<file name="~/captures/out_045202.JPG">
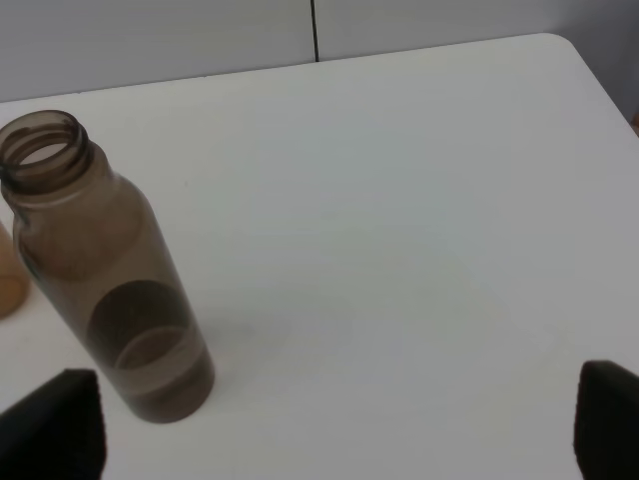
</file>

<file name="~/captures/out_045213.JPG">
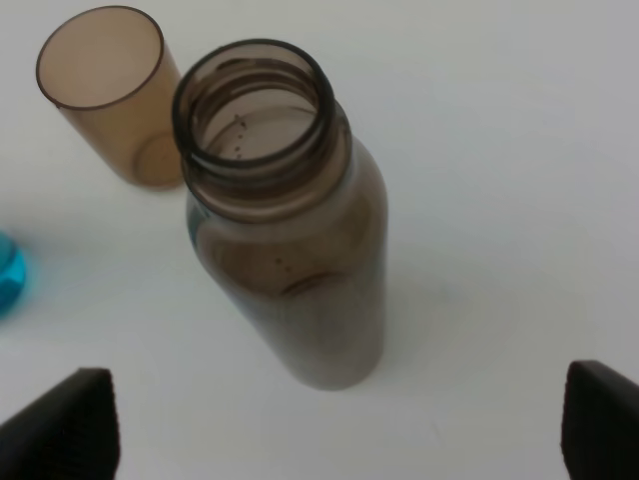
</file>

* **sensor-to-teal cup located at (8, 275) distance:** 36.4 centimeters.
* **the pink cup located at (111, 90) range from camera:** 36.7 centimeters.
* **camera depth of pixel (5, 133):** 42.3 centimeters.
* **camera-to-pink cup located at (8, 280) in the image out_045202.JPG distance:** 46.3 centimeters.
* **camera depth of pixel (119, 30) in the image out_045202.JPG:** 64.7 centimeters.
